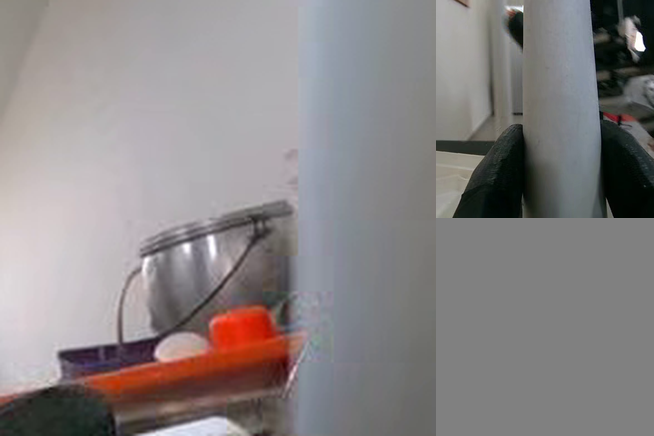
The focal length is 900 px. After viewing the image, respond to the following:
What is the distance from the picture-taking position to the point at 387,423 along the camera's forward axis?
0.251ft

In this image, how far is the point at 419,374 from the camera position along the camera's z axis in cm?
7.8

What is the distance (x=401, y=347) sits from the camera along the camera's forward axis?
0.257 ft

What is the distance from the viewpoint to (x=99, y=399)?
95 mm
